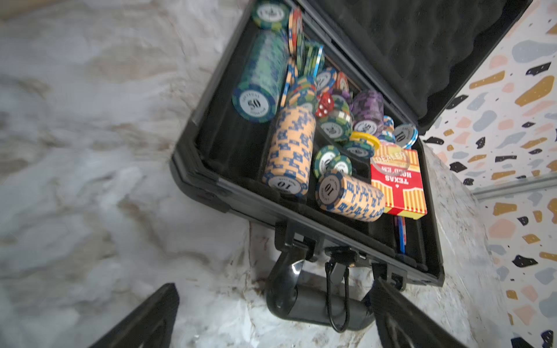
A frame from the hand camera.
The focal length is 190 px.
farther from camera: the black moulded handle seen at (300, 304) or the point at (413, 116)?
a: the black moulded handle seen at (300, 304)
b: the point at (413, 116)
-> b
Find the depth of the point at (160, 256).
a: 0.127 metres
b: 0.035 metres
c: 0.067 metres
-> a
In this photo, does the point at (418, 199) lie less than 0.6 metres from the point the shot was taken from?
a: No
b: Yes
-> b
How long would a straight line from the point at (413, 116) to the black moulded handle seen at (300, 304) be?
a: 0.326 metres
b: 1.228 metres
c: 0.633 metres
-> a
